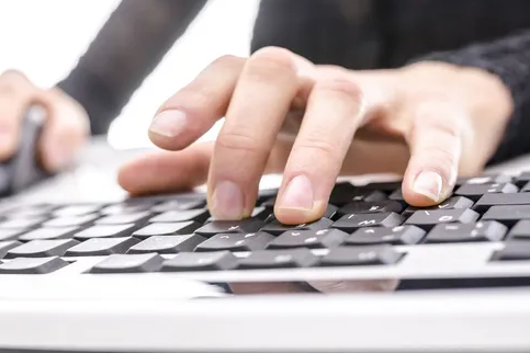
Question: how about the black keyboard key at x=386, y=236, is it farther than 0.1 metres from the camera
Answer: Yes

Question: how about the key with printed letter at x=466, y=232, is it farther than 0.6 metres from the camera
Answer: No

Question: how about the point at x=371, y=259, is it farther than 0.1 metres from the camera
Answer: Yes

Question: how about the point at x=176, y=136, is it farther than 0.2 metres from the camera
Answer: Yes

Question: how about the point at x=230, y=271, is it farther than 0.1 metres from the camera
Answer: Yes

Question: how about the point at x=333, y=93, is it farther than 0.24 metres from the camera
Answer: Yes

